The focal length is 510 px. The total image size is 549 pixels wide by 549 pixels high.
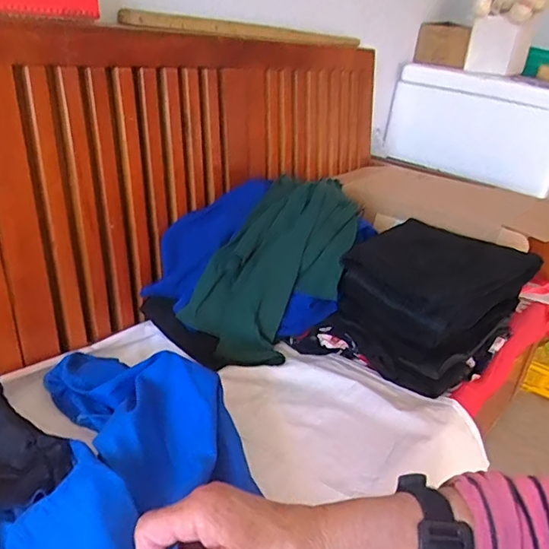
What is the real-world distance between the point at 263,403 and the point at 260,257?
229mm

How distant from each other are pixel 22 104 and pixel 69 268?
0.229m

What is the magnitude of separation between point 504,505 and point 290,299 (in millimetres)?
515

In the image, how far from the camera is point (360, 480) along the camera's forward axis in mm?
621

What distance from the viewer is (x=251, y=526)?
317 millimetres

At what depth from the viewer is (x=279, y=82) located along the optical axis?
1035 mm

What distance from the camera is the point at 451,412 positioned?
2.426 feet

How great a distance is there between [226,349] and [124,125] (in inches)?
14.81

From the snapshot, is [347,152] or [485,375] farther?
[347,152]

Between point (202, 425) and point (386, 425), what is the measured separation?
27.6cm

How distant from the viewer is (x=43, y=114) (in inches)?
26.63

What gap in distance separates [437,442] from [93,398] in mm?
451

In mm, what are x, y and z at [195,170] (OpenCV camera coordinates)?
(-140, -183, 906)

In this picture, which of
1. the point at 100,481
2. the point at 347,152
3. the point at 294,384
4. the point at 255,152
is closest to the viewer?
the point at 100,481

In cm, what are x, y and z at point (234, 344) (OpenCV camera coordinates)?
(-6.2, 11.0, 80.3)

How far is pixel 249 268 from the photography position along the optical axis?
82.0cm

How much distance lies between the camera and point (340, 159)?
49.36 inches

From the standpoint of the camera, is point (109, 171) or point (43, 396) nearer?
point (43, 396)

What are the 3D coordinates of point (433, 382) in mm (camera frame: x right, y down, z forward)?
(240, 163, 777)

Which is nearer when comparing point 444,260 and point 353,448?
point 353,448

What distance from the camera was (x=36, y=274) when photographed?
0.709 meters

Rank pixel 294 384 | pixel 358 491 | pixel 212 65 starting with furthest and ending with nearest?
1. pixel 212 65
2. pixel 294 384
3. pixel 358 491

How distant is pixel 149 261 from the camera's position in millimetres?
863
